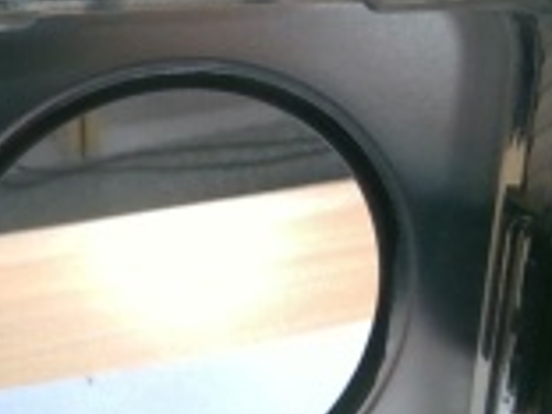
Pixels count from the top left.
How far is the spot at pixel (295, 26) from me, looking through this camera in centimeters? No need to be exact. Write numbers in words. seven centimetres
Find the depth of the spot at pixel (493, 79). Report lengths in centimeters. No need to be exact. Write numbers in words. eight centimetres
Estimate depth: the spot at pixel (380, 366). Report lengths in centimeters. No need to be exact. Write numbers in words. nine centimetres
I'd like the distance from the camera to the spot at pixel (539, 231). Report lengths in centimeters. No need to be exact. Write numbers in words. eight centimetres
Estimate the true distance between the spot at pixel (86, 69) and the spot at pixel (493, 79). Report lengths in centimeters. No need to be exact. Write numbers in words. four centimetres
Which has more distance from the camera: the spot at pixel (525, 267) or the spot at pixel (86, 69)? the spot at pixel (525, 267)
Estimate the real-world distance between the spot at pixel (525, 267) and the spot at pixel (380, 366). Report lengths in centimeters. No need to be exact. Write numbers in words. two centimetres
